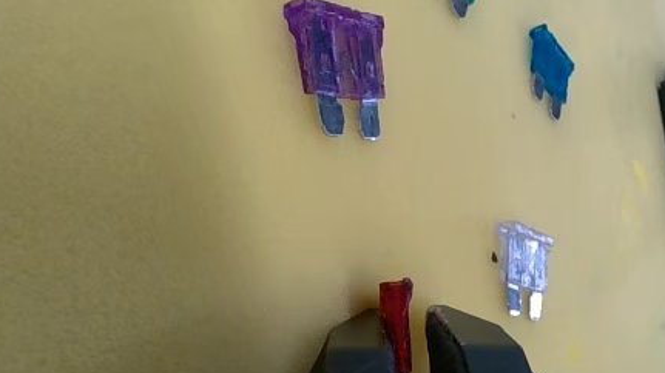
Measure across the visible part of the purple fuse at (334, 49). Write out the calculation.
Physical span ≈ 2.0 cm
Edge pixels: (334, 3), (334, 134)
Span in pixels = 134 - 3 = 131 px
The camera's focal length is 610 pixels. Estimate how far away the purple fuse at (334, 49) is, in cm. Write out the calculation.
Depth = focal length · physical span / span in pixels = 610 · 2.0 / 131 = 9.3 cm
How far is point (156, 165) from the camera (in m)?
0.07
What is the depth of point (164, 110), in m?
0.07
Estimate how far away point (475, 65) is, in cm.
13.1
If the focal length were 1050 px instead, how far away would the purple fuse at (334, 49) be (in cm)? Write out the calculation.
Depth = focal length · physical span / span in pixels = 1050 · 2.0 / 131 = 16.0 cm
